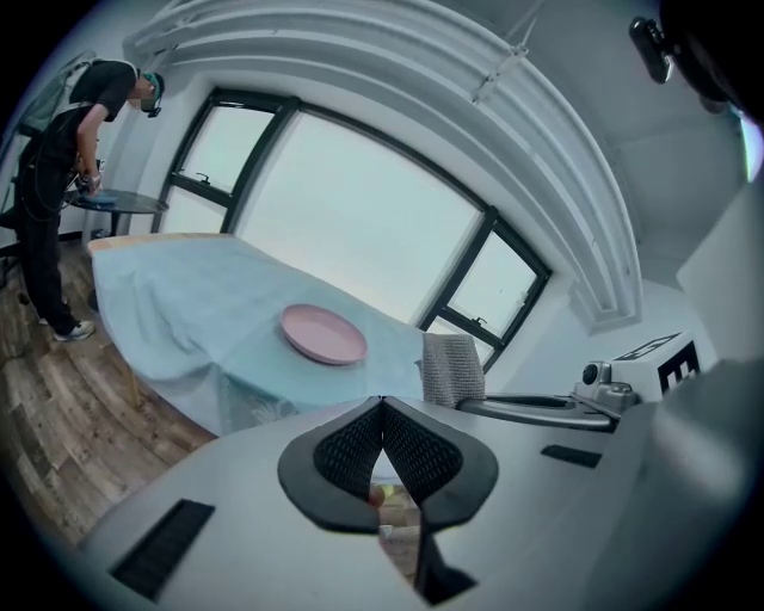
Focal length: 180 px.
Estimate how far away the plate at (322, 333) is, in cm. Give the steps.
True size: about 24.5 cm
Edge pixels: (280, 318), (366, 354)
Size in pixels = sqrt((366 - 280)^2 + (354 - 318)^2) = 93 px
Depth = focal length * true size / size in pixels = 180 * 24.5 / 93 = 47.4 cm
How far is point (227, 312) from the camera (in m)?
0.34
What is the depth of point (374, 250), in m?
1.27
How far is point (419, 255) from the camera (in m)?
1.31
